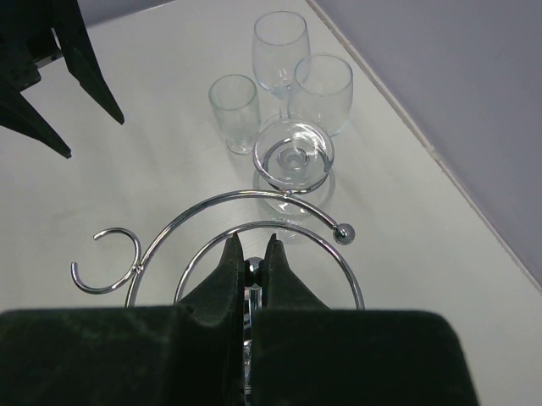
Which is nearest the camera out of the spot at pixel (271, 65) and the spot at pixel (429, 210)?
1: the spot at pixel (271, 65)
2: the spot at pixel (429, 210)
1
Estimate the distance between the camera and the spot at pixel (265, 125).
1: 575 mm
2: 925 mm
1
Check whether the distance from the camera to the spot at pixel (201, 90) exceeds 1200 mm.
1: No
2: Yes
1
